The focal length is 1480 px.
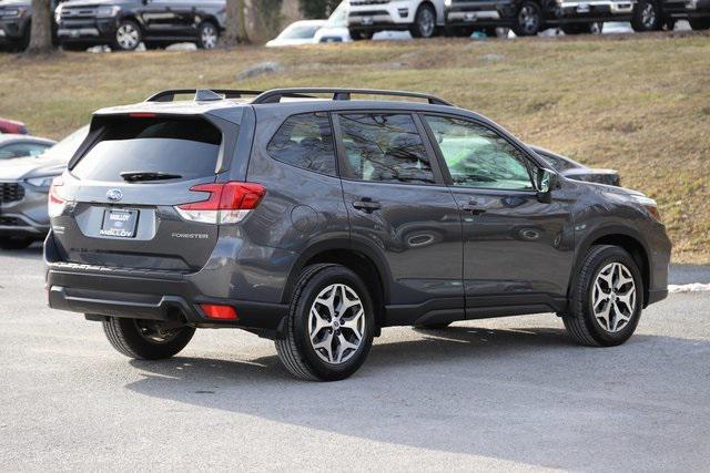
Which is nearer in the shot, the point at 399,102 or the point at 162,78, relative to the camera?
the point at 399,102

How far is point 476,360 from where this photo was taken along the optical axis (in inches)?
385

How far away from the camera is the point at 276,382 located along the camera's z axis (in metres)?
8.81

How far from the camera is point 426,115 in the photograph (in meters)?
9.55

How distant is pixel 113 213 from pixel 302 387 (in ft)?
4.95

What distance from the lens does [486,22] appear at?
3291 cm

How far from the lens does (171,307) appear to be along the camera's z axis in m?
8.41

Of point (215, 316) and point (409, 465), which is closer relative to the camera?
point (409, 465)

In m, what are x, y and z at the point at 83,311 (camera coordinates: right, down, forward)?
(-1.62, 0.45, 8.82)

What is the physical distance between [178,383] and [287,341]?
765 mm

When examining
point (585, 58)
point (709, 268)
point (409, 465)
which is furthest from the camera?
point (585, 58)

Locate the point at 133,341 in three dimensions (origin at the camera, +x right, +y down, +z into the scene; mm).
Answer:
(-1427, 680, 9523)

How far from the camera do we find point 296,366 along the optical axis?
8.65m

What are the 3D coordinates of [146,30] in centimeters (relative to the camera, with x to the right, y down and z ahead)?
(-553, -549, 3928)

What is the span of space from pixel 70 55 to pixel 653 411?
32.8 meters

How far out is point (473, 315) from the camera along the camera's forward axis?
9.57 metres

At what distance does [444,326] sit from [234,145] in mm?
3326

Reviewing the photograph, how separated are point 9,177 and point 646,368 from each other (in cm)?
1060

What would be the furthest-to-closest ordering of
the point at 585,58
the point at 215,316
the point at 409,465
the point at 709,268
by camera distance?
1. the point at 585,58
2. the point at 709,268
3. the point at 215,316
4. the point at 409,465

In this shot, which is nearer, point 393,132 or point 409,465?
point 409,465

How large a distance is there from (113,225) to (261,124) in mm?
1052

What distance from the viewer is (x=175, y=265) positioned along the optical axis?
27.7 ft

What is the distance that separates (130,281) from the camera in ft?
27.8
